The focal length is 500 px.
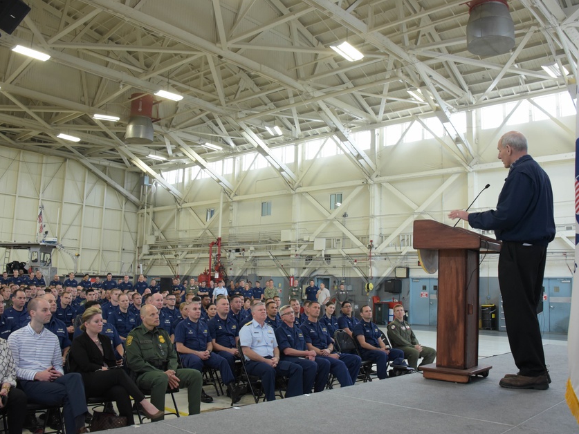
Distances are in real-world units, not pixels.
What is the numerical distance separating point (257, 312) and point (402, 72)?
37.1 feet

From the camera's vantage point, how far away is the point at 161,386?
186 inches

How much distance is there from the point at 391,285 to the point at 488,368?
14693 mm

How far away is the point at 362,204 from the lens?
64.6 ft

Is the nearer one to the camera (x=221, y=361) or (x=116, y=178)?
(x=221, y=361)

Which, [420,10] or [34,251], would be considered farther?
[34,251]

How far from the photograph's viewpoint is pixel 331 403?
2.41m

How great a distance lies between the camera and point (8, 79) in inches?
612

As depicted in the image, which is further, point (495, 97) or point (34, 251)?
point (34, 251)

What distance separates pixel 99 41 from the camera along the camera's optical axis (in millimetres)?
17134

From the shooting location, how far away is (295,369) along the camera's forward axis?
566 cm

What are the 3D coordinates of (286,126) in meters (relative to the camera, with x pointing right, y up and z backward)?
(-0.14, 3.82, -20.98)

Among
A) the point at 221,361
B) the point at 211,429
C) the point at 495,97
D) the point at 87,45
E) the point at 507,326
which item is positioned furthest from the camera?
the point at 495,97

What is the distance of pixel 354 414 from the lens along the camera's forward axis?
2194 mm

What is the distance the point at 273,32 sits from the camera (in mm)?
14669

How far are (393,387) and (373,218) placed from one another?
53.7 feet

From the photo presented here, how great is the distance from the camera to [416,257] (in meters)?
17.9

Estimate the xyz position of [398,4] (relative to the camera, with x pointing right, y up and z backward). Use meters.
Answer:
(2.71, 5.27, -12.32)

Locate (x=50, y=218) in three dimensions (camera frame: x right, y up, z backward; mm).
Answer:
(-12106, -87, -25626)

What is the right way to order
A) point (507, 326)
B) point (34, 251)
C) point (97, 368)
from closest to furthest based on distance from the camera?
point (507, 326) < point (97, 368) < point (34, 251)

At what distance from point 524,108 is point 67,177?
2183cm

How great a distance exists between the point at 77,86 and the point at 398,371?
1553cm

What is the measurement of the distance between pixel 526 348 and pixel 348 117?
1742 centimetres
